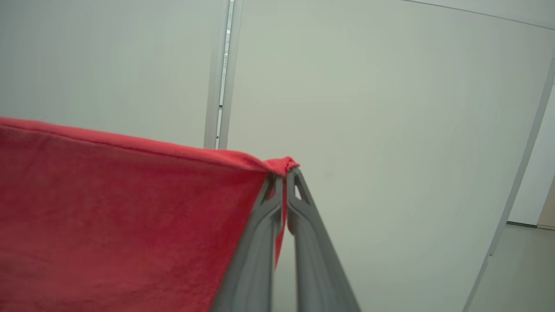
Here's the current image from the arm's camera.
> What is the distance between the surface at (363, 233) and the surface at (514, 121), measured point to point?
about 62.4 cm
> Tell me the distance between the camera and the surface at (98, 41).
about 67.9 cm
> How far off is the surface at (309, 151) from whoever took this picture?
about 72.5 cm
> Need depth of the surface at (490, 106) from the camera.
about 66.8 cm
